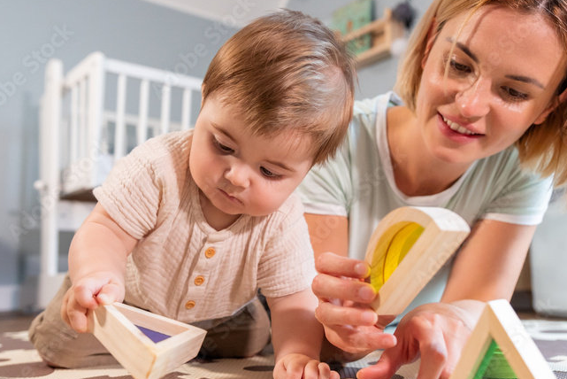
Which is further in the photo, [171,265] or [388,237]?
[171,265]

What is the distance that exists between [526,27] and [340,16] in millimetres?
1927

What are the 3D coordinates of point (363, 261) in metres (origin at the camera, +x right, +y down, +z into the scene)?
(0.09, 0.08, 0.61)

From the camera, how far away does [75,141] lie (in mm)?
2034

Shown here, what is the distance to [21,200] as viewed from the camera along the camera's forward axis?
229 cm

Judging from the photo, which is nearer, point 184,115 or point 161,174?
point 161,174

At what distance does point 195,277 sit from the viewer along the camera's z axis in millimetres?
795

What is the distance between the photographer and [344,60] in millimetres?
757

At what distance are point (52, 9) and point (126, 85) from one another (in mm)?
426

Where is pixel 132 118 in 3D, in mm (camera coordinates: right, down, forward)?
(-658, -307, 2443)

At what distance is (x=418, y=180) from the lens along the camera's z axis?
3.36 feet

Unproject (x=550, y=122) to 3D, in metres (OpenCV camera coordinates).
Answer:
(0.42, -0.10, 0.92)

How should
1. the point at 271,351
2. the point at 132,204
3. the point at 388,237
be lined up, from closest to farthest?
the point at 388,237, the point at 132,204, the point at 271,351

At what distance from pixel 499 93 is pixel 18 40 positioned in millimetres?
2101

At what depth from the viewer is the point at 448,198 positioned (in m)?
1.00

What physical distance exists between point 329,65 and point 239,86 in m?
0.12

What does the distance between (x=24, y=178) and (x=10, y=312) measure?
21.9 inches

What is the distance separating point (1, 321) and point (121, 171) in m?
1.22

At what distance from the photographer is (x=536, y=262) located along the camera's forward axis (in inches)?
71.0

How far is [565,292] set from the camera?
5.61 feet

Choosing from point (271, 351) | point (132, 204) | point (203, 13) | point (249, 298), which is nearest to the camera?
point (132, 204)

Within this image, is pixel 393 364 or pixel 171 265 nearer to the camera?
pixel 393 364

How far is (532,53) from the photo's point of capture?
0.76 m
